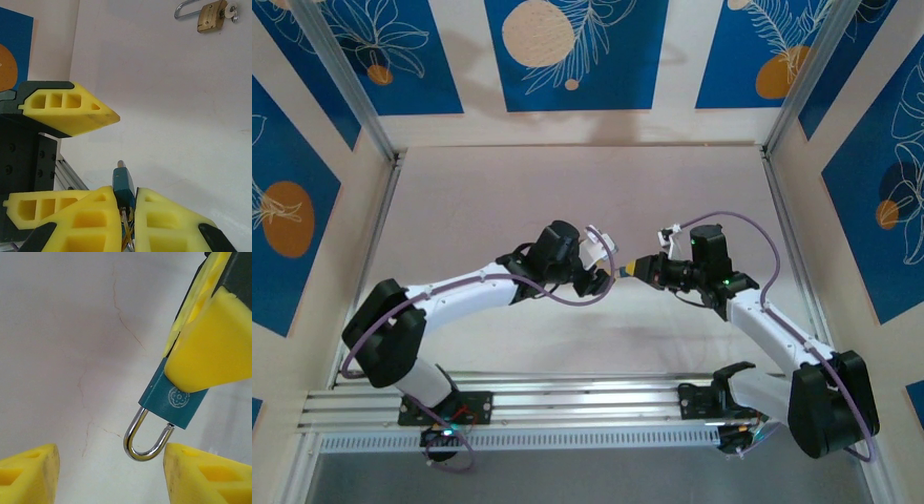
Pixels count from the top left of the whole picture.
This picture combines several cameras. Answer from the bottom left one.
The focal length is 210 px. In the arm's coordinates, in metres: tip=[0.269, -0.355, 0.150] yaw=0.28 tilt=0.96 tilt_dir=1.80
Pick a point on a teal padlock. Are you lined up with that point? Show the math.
Teal padlock: at (173, 399)
Spot straight below the gripper: (101, 475)
Offset right in the picture ≈ 0.027 m
Offset up in the picture ≈ 0.020 m
Picture right, in the arm's axes = (cos(yaw), sin(yaw)) = (cos(0.28), sin(0.28)) = (0.961, 0.276)
Picture up, in the arm's axes = (-sin(yaw), cos(yaw)) = (-0.276, 0.961)
Move = offset right * picture right + offset up * picture up = 0.027 * (0.961, 0.276) + 0.020 * (-0.276, 0.961) = (0.020, 0.027) m
Target = tip + move = (0.269, -0.355) + (0.020, 0.027) = (0.289, -0.328) m
Distance to move = sqrt(0.020^2 + 0.027^2) = 0.034 m
Lined up (within 0.02 m)? 0.034 >= 0.02, so no
